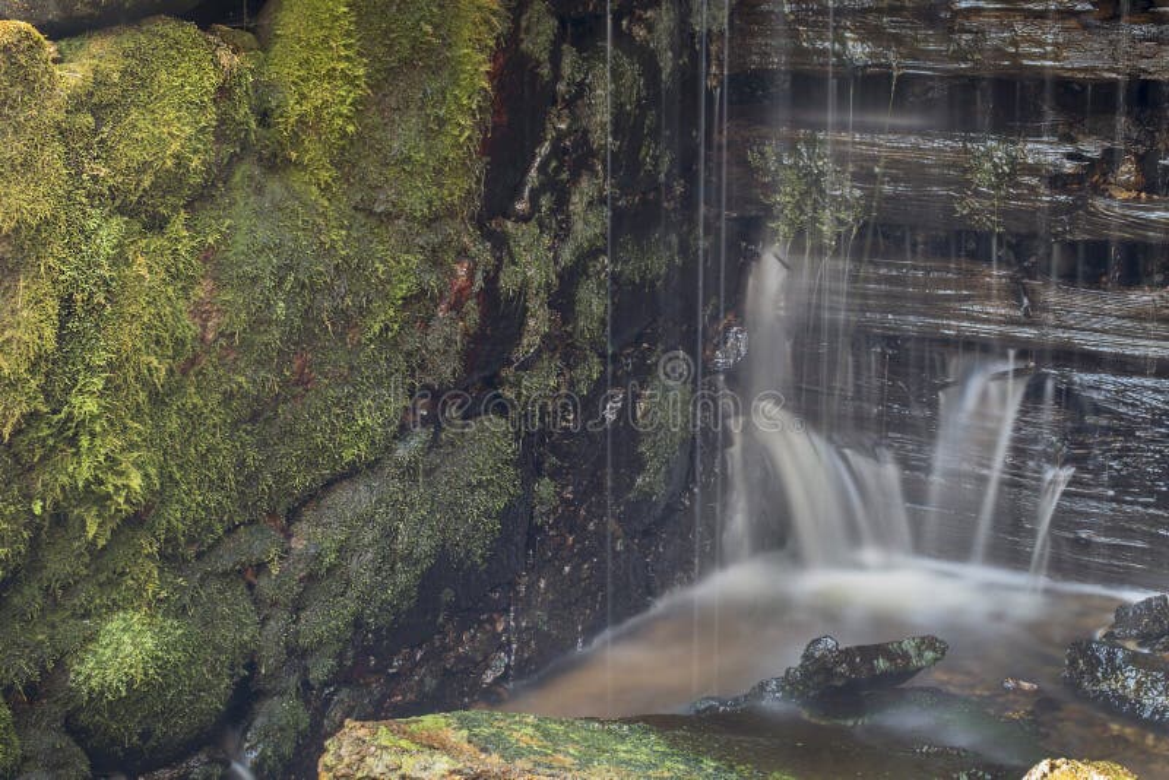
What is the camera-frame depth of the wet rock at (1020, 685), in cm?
594.5
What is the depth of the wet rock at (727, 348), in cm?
741.4
